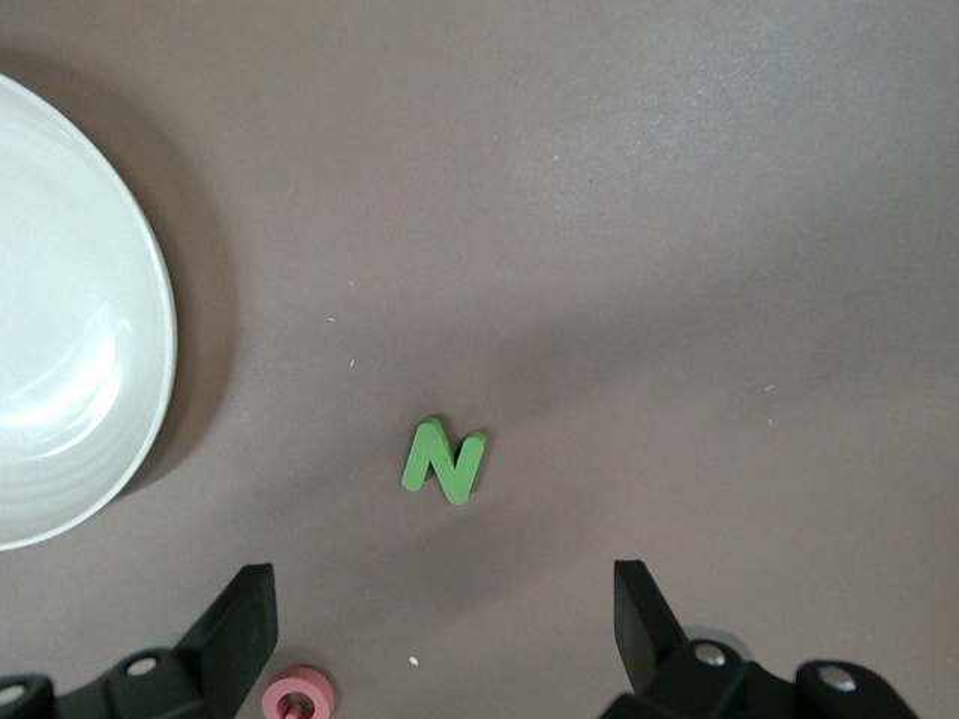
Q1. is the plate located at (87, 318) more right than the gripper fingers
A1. no

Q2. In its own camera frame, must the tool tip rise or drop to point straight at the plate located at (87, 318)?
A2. up

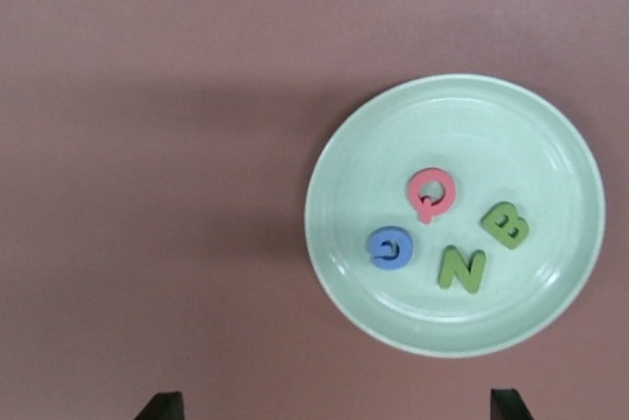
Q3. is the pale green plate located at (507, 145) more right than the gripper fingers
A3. yes

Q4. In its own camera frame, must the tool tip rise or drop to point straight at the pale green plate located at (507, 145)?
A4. up

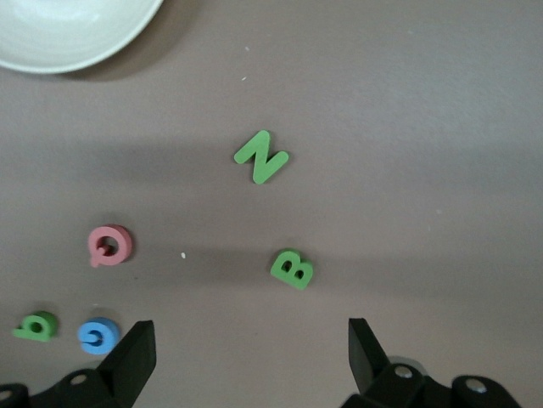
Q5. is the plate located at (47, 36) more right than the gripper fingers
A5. no

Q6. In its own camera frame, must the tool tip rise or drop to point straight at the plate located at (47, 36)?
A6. up

